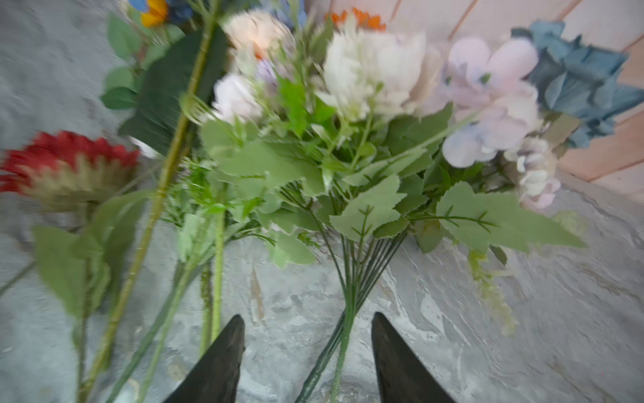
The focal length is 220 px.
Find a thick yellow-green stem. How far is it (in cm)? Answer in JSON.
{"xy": [173, 160], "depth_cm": 20.6}
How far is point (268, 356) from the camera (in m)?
0.215
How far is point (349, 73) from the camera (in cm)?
9.3
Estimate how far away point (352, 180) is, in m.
0.116
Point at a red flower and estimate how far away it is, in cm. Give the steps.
Position in the image: (68, 170)
Opposite edges: (59, 210), (74, 133)
Size in the image = √((74 - 59)² + (210 - 133)²) = 78 px
Real size ≈ 6.6 cm
Depth = focal length · real size / size in the image = 220 · 6.6 / 78 = 18.6 cm
